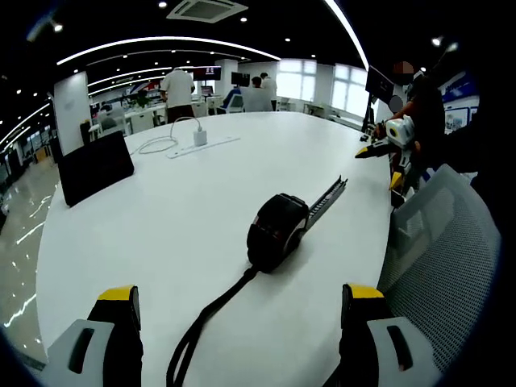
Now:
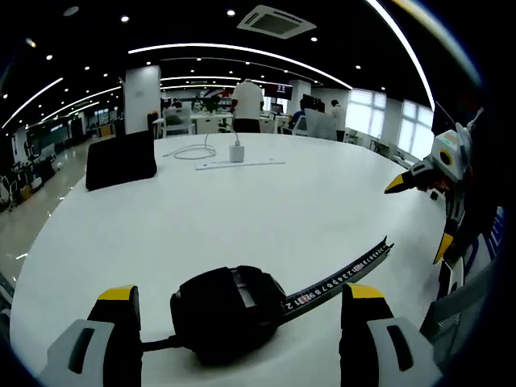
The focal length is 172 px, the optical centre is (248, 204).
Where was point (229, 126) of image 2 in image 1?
[163, 117]
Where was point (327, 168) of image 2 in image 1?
[276, 136]
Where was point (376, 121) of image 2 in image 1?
[308, 86]
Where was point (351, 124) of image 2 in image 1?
[282, 92]
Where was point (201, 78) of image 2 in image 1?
[127, 75]
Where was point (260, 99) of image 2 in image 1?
[191, 85]
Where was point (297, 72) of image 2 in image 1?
[224, 52]
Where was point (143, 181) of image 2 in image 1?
[124, 181]
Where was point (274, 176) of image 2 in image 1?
[238, 150]
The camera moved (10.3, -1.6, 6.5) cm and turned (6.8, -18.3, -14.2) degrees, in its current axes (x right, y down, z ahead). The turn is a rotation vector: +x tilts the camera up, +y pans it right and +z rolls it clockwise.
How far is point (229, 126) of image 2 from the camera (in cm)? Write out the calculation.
Same point in image 1: (163, 117)
Lens distortion: too large to triangulate
Estimated depth ≈ 320.3 cm
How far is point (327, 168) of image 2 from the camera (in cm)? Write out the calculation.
Same point in image 1: (276, 136)
Lens distortion: too large to triangulate
Estimated depth ≈ 58.5 cm
